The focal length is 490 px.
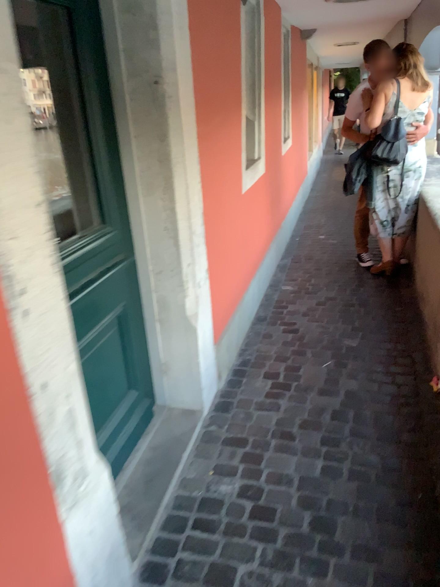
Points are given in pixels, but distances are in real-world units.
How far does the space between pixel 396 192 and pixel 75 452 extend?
10.4 ft

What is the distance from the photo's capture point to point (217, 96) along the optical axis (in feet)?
7.71

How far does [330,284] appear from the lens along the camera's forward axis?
3.79 meters

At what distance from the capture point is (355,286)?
3.70m

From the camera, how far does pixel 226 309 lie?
8.63ft

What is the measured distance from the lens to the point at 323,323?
10.3 feet

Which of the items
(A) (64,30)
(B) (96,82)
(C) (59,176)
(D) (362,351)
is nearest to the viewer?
(C) (59,176)

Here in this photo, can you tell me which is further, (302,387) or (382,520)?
(302,387)

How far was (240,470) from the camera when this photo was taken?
1937 millimetres

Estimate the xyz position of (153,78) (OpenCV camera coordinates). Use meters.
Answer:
(-0.24, -0.76, 1.79)

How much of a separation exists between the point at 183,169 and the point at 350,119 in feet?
6.91

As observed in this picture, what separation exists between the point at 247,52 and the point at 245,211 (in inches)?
37.2

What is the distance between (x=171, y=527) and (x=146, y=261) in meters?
1.02

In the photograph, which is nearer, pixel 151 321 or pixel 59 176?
pixel 59 176

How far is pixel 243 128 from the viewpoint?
2898 millimetres

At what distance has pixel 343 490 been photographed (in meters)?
1.79

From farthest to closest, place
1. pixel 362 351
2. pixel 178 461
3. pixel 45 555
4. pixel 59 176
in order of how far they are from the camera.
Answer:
1. pixel 362 351
2. pixel 178 461
3. pixel 59 176
4. pixel 45 555

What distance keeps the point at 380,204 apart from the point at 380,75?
0.91 m

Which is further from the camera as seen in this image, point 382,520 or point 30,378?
point 382,520

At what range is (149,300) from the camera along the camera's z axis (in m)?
2.14

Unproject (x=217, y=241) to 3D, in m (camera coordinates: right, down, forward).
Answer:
(-0.01, -0.23, 2.43)

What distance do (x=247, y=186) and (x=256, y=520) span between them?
2057 millimetres

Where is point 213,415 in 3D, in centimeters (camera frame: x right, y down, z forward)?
(-3, 60, 230)
